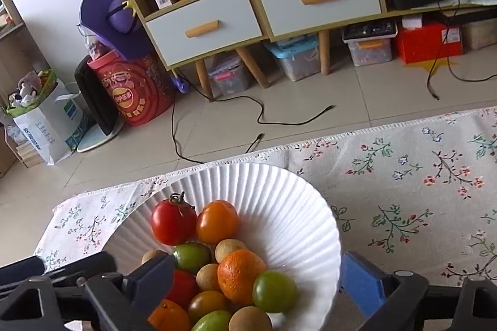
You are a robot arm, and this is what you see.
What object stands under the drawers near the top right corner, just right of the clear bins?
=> A red box
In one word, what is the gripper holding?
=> Nothing
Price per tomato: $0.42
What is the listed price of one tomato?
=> $0.42
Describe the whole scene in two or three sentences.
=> A white fluted plate of mixed produce, including red and green tomatoes and an orange, sits on a table covered with a floral cloth. Two dark gripper fingers reach in from the bottom edge. Behind the table is a tiled floor with a loose black cable, a cabinet with drawers, storage boxes and a red bucket.
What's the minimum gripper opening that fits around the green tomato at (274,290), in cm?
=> Approximately 2.8 cm
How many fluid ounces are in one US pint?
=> There are 16 US fluid ounces in one US pint.
